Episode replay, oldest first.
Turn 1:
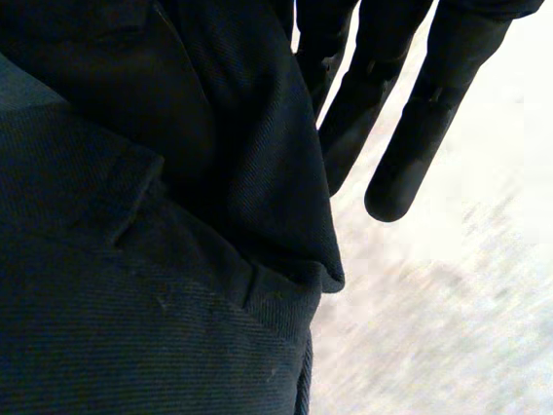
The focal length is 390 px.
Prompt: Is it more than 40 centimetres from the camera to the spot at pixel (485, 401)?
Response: yes

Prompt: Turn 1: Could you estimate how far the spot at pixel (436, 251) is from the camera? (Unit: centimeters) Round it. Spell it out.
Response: fifty-nine centimetres

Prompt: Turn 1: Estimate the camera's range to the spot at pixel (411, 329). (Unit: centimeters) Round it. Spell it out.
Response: fifty-seven centimetres

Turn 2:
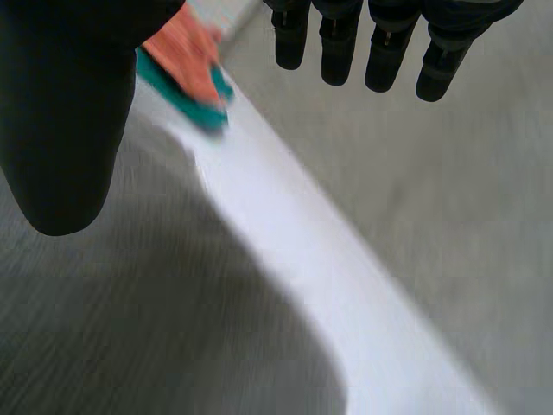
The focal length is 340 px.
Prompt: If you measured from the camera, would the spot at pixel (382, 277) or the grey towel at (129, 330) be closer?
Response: the grey towel at (129, 330)

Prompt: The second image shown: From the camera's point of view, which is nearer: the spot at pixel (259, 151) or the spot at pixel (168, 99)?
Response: the spot at pixel (168, 99)

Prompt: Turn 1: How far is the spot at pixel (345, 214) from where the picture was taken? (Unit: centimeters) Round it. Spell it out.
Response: sixty-three centimetres

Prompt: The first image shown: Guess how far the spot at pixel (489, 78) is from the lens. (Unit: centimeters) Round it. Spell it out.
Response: sixty-five centimetres

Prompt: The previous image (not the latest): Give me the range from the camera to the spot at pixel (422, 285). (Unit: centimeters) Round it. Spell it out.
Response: fifty-eight centimetres

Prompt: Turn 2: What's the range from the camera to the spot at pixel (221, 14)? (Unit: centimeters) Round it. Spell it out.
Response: eighty-two centimetres

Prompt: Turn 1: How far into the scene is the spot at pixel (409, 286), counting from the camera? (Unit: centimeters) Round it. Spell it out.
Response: fifty-nine centimetres

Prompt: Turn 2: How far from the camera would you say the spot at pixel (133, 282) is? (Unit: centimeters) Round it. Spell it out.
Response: twenty-one centimetres

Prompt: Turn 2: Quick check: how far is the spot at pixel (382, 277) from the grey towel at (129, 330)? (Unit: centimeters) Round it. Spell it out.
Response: forty-nine centimetres

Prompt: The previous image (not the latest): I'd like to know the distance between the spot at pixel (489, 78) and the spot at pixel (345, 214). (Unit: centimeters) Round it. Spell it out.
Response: thirty-four centimetres

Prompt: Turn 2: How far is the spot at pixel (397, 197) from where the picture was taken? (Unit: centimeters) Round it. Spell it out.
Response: sixty-three centimetres

